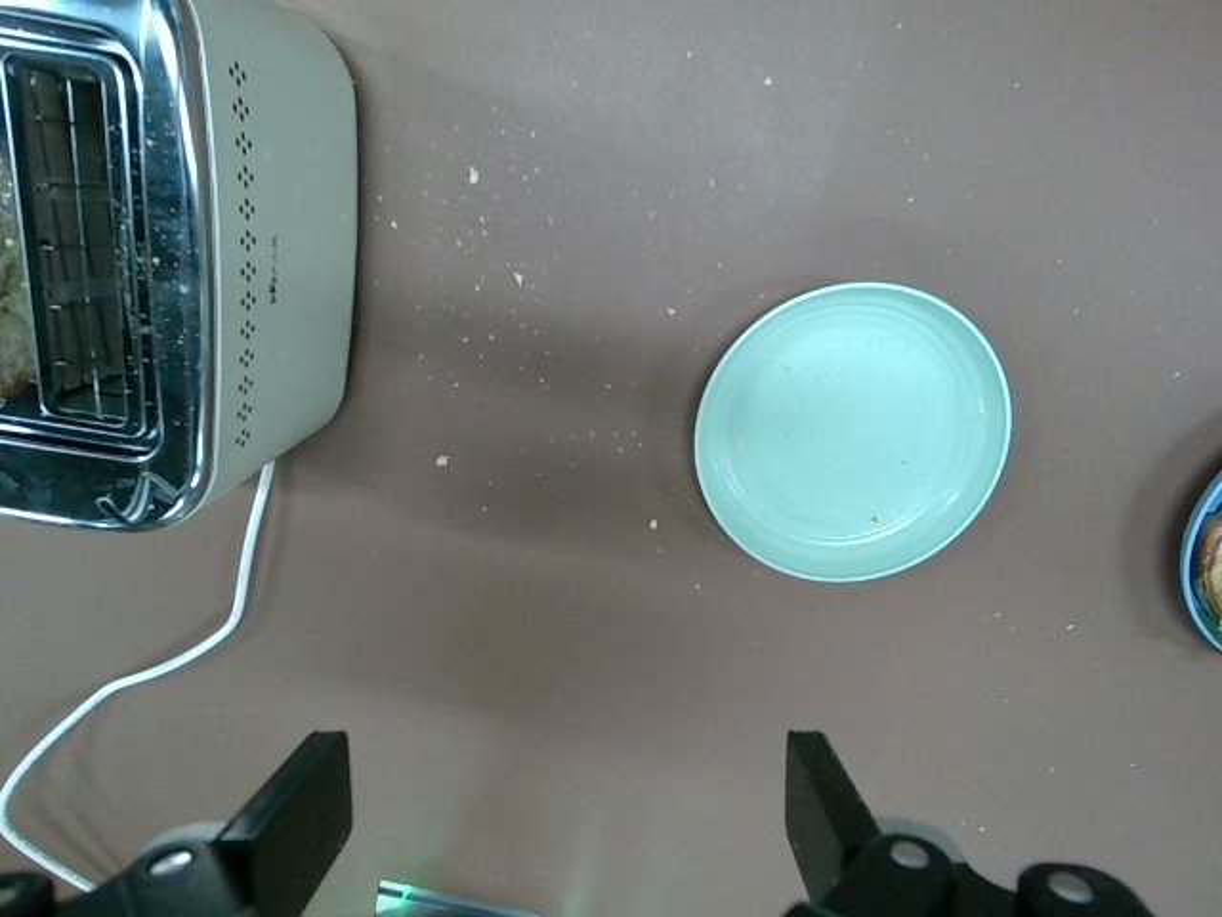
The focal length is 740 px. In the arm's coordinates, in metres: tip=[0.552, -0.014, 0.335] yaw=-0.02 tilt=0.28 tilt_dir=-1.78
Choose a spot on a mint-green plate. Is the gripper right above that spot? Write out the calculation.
Mint-green plate: pixel (854, 434)
Where the gripper would land: (628, 377)
Error right in the picture ≈ 0.148 m
Error up in the picture ≈ -0.039 m
Picture right, in the arm's axes = (cos(yaw), sin(yaw)) = (cos(-0.02), sin(-0.02)) = (1.000, -0.020)
Picture up, in the arm's axes = (-sin(yaw), cos(yaw)) = (0.020, 1.000)
Move = error right × picture right + error up × picture up = 0.148 × (1.000, -0.020) + (-0.039) × (0.020, 1.000) = (0.147, -0.042) m
New position = tip + move = (0.552, -0.014) + (0.147, -0.042) = (0.699, -0.056) m
Length of the move = √(0.147² + (-0.042)²) = 0.153 m
Lined up (within 0.02 m)? 0.153 ≥ 0.02, so no
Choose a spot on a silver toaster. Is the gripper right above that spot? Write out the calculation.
Silver toaster: pixel (172, 249)
Where the gripper would land: (628, 377)
Error right in the picture ≈ -0.171 m
Error up in the picture ≈ 0.098 m
Picture right, in the arm's axes = (cos(yaw), sin(yaw)) = (cos(-0.02), sin(-0.02)) = (1.000, -0.020)
Picture up, in the arm's axes = (-sin(yaw), cos(yaw)) = (0.020, 1.000)
Move = error right × picture right + error up × picture up = -0.171 × (1.000, -0.020) + 0.098 × (0.020, 1.000) = (-0.169, 0.101) m
New position = tip + move = (0.552, -0.014) + (-0.169, 0.101) = (0.383, 0.087) m
Length of the move = √((-0.169)² + 0.101²) = 0.197 m
Lined up (within 0.02 m)? 0.197 ≥ 0.02, so no
